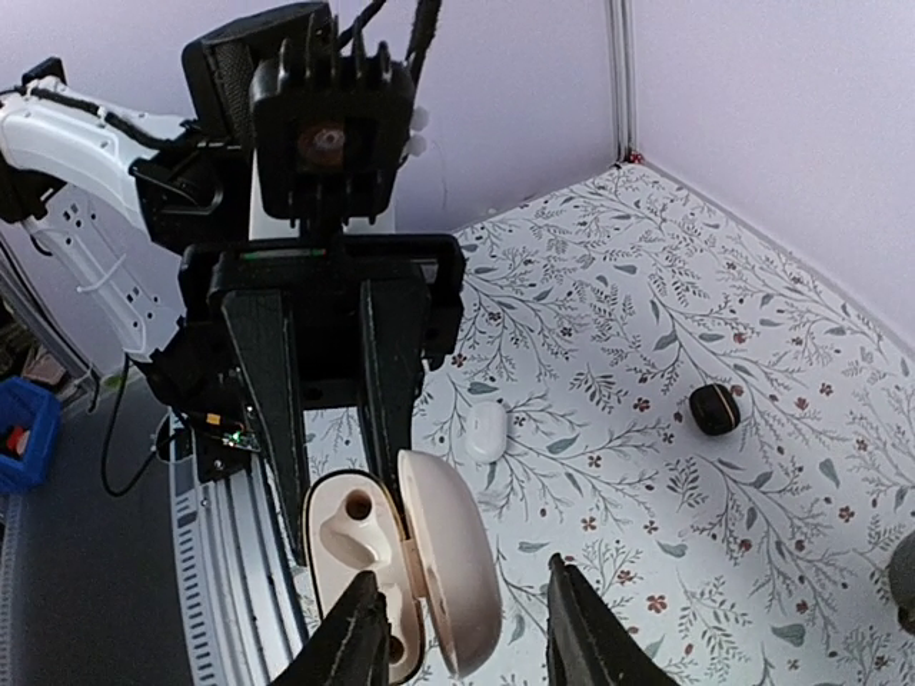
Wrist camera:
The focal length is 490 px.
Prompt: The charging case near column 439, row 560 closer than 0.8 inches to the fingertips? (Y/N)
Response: Y

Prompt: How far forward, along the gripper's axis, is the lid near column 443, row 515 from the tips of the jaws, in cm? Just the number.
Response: 1.2

